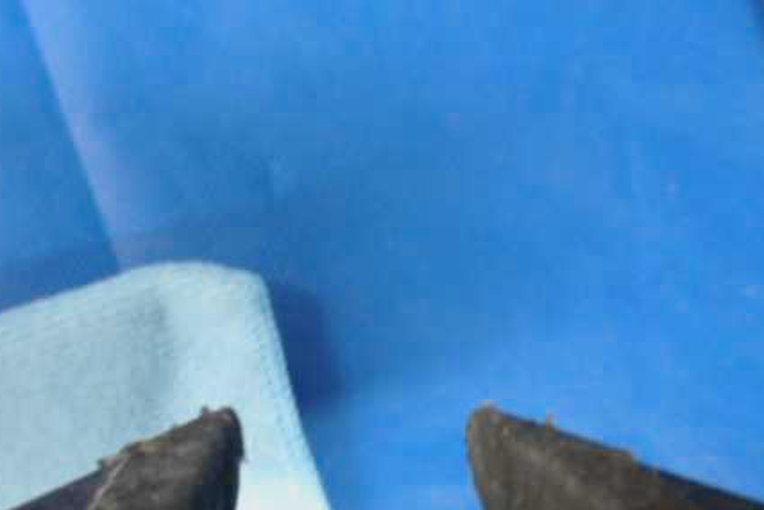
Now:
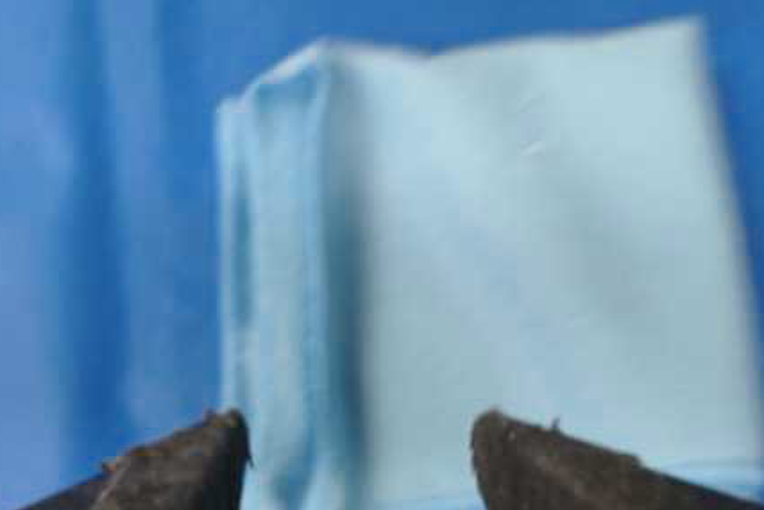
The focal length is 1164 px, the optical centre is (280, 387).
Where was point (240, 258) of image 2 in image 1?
out of view
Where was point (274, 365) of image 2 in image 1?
out of view
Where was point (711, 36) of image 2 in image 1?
out of view
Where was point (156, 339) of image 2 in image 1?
out of view
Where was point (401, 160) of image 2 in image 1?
out of view
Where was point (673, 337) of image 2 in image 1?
out of view
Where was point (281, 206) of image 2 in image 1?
out of view
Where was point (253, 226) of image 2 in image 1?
out of view
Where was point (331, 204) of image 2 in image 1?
out of view
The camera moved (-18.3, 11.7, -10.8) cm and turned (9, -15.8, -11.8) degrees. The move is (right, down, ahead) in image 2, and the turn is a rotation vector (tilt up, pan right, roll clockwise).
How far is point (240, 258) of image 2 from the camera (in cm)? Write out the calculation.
Match in image 1: out of view, so can't triangulate
Estimated depth ~ 34.6 cm
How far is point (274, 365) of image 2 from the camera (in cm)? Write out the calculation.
Match in image 1: out of view, so can't triangulate
Estimated depth ~ 33.0 cm
